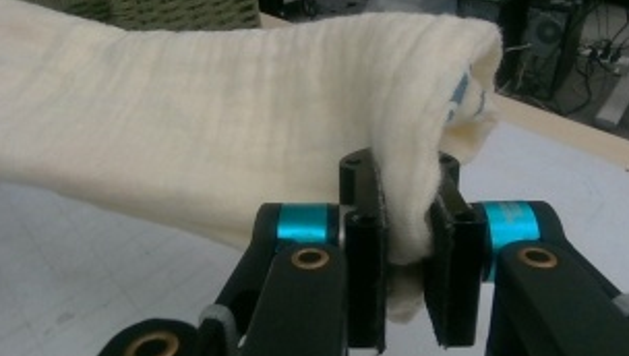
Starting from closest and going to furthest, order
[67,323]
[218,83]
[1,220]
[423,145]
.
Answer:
[423,145], [218,83], [67,323], [1,220]

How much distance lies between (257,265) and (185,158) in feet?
0.27

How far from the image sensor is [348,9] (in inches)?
100.14

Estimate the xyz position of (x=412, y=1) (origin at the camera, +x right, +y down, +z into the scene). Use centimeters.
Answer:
(58.5, -104.8, 260.6)

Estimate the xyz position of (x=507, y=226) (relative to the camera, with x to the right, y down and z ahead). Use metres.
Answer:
(0.034, 0.009, 0.076)

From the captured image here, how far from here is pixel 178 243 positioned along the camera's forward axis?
11.97 inches

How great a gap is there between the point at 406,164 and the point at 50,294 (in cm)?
26.8

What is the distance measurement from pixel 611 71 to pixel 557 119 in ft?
5.70

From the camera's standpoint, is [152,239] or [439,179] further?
[152,239]

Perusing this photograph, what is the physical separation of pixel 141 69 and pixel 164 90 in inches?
0.57

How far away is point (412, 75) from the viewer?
95 mm

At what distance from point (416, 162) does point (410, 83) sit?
0.70 inches

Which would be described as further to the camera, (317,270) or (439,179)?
(439,179)

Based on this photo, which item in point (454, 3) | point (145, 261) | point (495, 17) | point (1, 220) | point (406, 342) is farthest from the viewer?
point (454, 3)

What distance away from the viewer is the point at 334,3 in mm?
2645

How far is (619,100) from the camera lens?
1.47 m

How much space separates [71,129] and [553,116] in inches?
15.21

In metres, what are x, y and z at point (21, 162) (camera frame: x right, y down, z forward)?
(-0.098, -0.005, 0.159)

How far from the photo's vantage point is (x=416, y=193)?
8.7 cm

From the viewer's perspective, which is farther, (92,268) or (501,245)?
(92,268)

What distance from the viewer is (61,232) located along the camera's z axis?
32.2 cm

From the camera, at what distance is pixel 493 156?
347 mm

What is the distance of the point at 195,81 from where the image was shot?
0.527 feet
